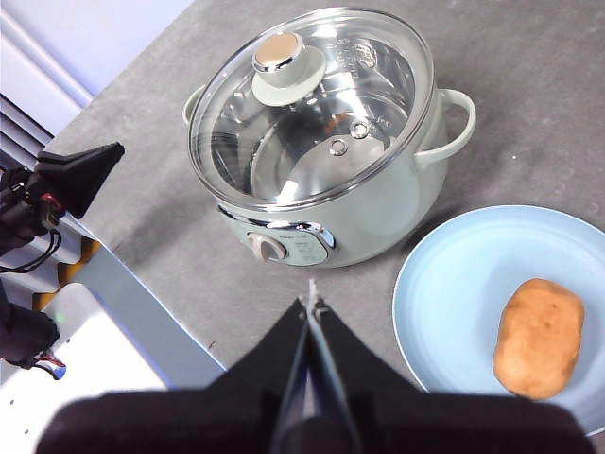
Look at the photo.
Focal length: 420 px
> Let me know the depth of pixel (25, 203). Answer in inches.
16.2
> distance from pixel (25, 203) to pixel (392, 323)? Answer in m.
0.370
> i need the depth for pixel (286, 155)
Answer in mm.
498
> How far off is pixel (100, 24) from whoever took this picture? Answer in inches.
48.5
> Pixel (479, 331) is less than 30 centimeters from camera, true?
no
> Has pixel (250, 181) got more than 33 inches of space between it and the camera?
no
